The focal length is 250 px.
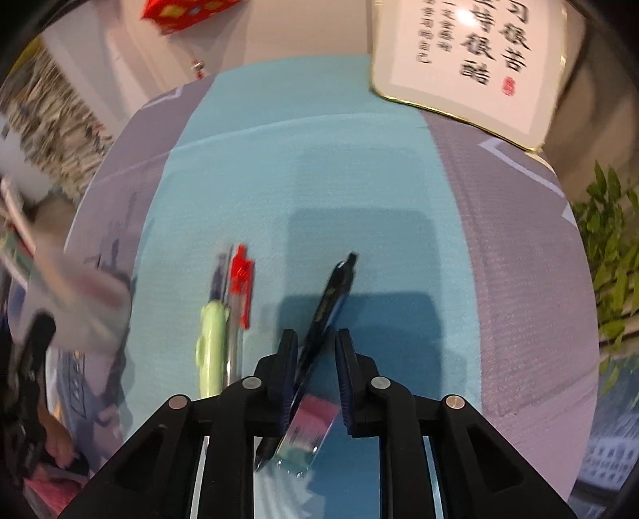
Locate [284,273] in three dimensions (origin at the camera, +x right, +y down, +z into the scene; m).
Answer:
(-0.020, 0.001, 0.146)

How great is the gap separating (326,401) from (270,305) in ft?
0.205

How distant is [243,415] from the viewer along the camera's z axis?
6.1 cm

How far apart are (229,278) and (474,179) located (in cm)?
19.4

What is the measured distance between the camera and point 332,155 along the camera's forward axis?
172 mm

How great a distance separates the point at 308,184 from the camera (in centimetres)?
16.5

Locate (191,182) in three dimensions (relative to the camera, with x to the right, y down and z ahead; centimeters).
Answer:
(-10.8, -7.8, 18.1)

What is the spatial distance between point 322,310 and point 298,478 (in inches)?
4.03

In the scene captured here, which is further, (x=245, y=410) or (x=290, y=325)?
(x=290, y=325)

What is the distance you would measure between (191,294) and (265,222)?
7.0cm

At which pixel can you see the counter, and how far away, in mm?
(360, 192), 159 mm

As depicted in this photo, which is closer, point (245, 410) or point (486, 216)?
point (245, 410)

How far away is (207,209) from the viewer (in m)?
0.169

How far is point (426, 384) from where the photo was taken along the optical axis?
11.6 centimetres

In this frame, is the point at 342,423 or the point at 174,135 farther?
the point at 174,135

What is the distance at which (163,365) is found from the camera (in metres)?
0.133

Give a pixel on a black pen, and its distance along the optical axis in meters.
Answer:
[328, 308], 0.133 meters

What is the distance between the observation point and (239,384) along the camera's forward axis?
0.076 m

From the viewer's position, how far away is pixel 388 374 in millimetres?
121
